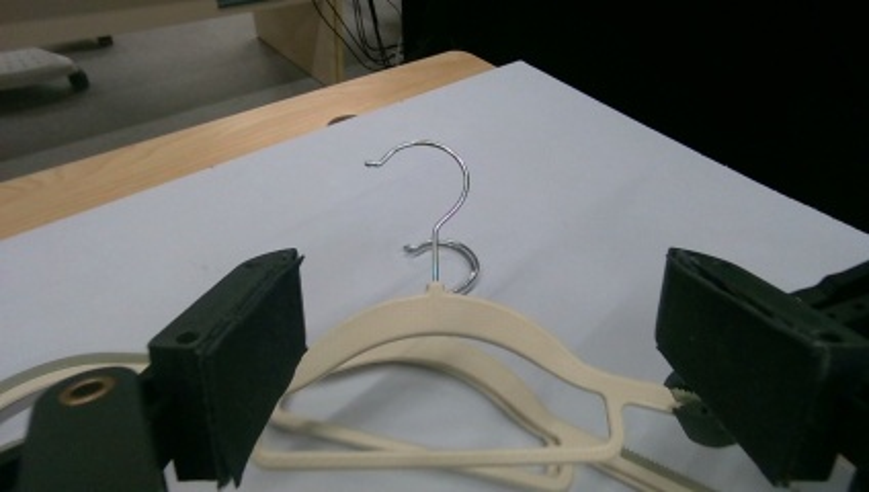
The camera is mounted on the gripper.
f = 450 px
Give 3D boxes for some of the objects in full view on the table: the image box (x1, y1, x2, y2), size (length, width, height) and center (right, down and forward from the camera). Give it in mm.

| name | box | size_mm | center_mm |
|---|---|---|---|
| beige clothes hanger | [287, 141, 676, 467] | [148, 89, 83] | [18, 68, 201] |

